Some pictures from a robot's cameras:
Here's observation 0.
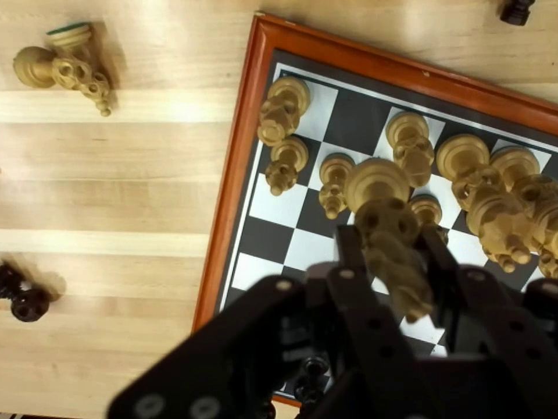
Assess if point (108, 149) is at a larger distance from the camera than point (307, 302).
Yep

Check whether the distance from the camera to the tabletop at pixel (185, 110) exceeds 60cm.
Nope

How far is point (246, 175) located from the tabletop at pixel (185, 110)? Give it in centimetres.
About 7.0cm

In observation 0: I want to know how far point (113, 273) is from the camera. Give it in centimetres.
About 43.3cm

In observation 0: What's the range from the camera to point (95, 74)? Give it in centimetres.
About 32.3cm

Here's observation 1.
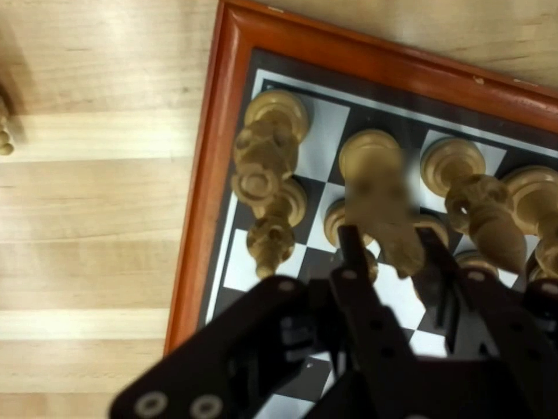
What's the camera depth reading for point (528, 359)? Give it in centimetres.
About 8.2cm

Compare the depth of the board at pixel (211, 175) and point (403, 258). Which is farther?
The board at pixel (211, 175)

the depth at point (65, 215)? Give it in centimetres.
About 26.0cm

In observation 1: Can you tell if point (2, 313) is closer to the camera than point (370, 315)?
Nope

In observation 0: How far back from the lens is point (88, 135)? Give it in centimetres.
About 36.4cm

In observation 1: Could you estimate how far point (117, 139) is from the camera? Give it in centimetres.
About 23.6cm

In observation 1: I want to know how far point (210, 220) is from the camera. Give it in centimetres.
About 23.1cm

